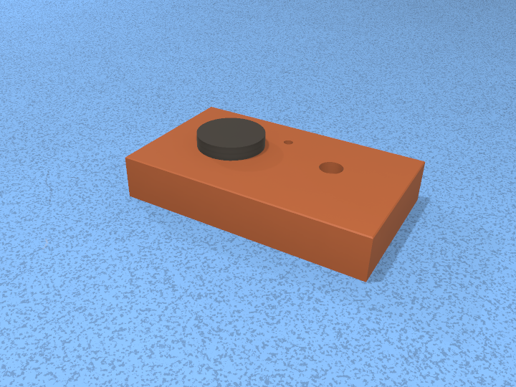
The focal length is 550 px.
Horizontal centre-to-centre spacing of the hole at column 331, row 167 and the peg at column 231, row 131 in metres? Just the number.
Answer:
0.050
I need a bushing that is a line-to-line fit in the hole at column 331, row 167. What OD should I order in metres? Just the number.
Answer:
0.011
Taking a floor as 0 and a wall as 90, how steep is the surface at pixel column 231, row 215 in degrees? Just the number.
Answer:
90
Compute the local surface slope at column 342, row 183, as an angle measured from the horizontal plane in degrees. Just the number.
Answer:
0
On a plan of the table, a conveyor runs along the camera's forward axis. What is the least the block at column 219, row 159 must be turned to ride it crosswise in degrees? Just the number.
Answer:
30
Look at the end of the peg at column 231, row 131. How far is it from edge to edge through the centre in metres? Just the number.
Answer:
0.032
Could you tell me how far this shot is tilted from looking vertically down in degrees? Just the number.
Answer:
58
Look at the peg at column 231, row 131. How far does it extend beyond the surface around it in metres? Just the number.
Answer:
0.007
